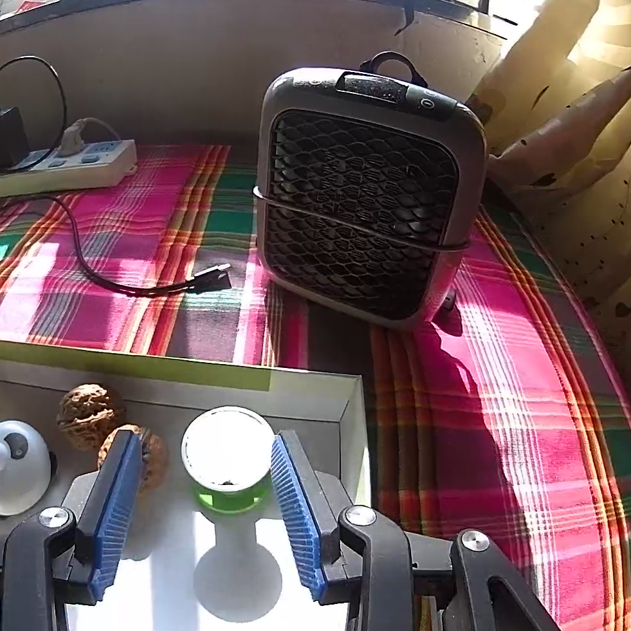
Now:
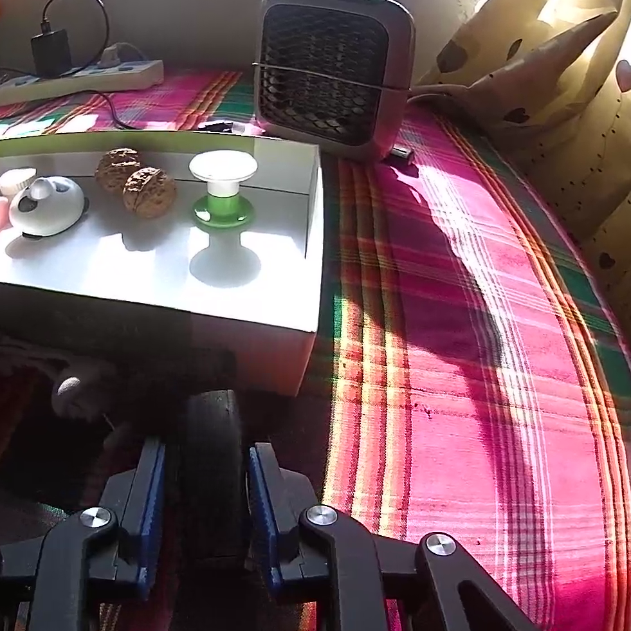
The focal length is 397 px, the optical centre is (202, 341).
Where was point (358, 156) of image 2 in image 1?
[397, 326]
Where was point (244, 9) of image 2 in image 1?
[228, 64]
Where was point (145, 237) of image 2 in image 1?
[138, 527]
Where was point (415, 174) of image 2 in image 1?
[458, 328]
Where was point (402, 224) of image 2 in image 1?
[452, 447]
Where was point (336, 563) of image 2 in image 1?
on the gripper
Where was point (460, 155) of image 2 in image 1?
[499, 264]
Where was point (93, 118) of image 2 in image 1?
[53, 249]
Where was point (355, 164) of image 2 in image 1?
[391, 336]
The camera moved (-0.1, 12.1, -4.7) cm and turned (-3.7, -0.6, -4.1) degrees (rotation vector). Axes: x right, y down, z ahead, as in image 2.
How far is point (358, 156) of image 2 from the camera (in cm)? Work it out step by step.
In image 1: (397, 326)
Lens distortion: too large to triangulate
Depth ≈ 24.9 cm
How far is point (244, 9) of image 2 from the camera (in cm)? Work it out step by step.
In image 1: (228, 64)
Lens distortion: too large to triangulate
Depth ≈ 42.8 cm
